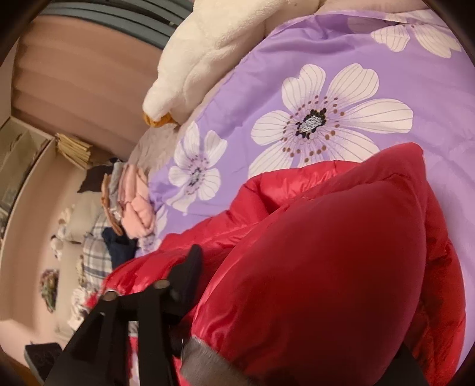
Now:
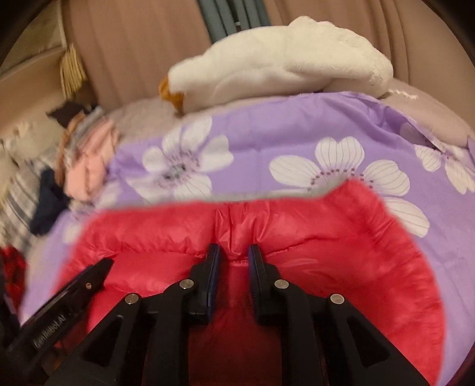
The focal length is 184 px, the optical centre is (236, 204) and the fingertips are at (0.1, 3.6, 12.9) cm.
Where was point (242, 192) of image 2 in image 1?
[239, 168]
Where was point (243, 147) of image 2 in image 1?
[228, 130]
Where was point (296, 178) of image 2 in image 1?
[272, 134]
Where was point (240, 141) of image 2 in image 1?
[224, 127]
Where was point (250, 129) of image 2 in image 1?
[224, 113]
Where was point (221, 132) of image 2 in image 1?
[207, 129]
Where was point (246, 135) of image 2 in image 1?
[224, 120]
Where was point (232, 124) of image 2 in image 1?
[210, 118]
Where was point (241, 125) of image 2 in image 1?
[216, 115]
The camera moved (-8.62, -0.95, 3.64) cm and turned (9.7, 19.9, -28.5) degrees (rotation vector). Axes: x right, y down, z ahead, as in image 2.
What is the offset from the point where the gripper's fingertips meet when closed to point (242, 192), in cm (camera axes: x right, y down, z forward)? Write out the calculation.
Match in image 1: (239, 168)
Lens distortion: small
With the camera's turn undone = (239, 168) rotated by (-9.7, -19.9, 28.5) degrees = (186, 188)
Parallax in x = 186 − 242 = -56 px
Pixels from centre = 186 − 236 = -50 px
Depth = (focal length × move right − pixels from centre × move ahead) ÷ parallax = (184 × (-8.62) − (-50) × 3.64) ÷ (-56) = (-1586.08 − (-182)) ÷ (-56) = -1404.08 ÷ (-56) = 25.1 cm
Right of the camera = (x − centre x) × depth ÷ focal length = (242 − 236) × 25.1 ÷ 184 = 0.8 cm
Down from the camera = (y − centre y) × depth ÷ focal length = (192 − 204) × 25.1 ÷ 184 = -1.6 cm
From the fingertips = (right, down, depth) − fingertips = (0.8, -1.6, 25.1) − (0.1, 3.6, 12.9) = (0.7, -5.2, 12.2) cm
Between the fingers? no
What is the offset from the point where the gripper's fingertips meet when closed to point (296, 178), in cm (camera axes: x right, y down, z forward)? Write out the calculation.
Match in image 1: (272, 134)
Lens distortion: small
With the camera's turn undone = (272, 134) rotated by (-9.7, -19.9, 28.5) degrees = (229, 177)
Parallax in x = 229 − 296 = -67 px
Pixels from centre = 229 − 236 = -7 px
Depth = (focal length × move right − pixels from centre × move ahead) ÷ parallax = (184 × (-8.62) − (-7) × 3.64) ÷ (-67) = (-1586.08 − (-25.48)) ÷ (-67) = -1560.6 ÷ (-67) = 23.3 cm
Right of the camera ≈ 7.9 cm
Down from the camera ≈ -3.5 cm
From the fingertips = (right, down, depth) − fingertips = (7.9, -3.5, 23.3) − (0.1, 3.6, 12.9) = (7.8, -7.1, 10.4) cm
Between the fingers? no
